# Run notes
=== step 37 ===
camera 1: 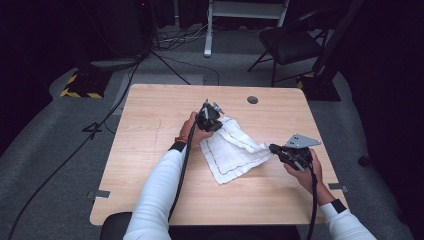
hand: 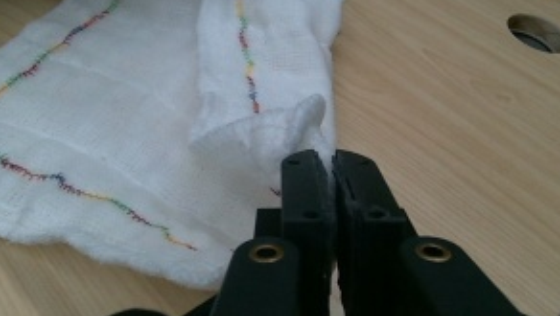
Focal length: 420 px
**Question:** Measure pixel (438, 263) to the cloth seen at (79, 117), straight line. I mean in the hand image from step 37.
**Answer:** 194 mm.

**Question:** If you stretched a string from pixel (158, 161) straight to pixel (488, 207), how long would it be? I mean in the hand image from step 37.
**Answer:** 167 mm.

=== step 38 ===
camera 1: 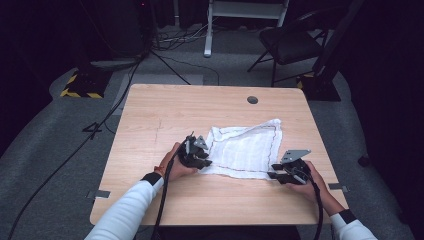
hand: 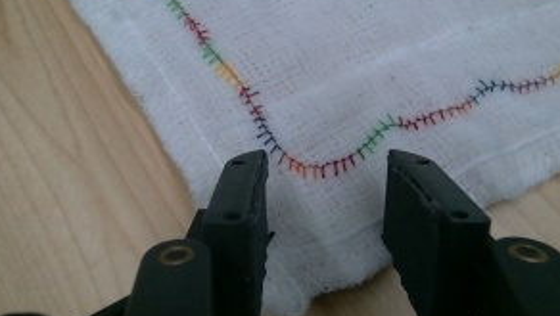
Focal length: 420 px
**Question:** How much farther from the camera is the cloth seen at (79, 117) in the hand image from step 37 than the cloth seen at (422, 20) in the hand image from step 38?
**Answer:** 73 mm.

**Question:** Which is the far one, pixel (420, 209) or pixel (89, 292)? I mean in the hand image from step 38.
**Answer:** Pixel (89, 292).

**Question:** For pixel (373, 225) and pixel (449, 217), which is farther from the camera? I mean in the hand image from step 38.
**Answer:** Pixel (373, 225).

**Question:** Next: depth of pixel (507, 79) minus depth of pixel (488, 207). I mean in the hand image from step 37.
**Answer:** 67 mm.

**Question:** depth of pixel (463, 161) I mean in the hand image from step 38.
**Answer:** 119 mm.

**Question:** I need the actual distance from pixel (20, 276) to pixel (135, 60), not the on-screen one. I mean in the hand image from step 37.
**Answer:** 125 mm.

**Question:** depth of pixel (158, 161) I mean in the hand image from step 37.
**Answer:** 198 mm.

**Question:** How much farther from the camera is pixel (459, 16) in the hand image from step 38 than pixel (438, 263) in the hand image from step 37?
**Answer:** 72 mm.

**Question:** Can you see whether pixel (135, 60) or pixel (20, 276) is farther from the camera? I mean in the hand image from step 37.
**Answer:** Pixel (135, 60).

